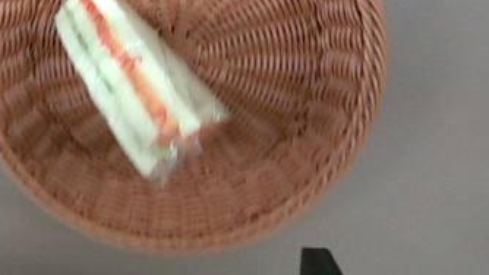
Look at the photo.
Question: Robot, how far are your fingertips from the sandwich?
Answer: 19.5 centimetres.

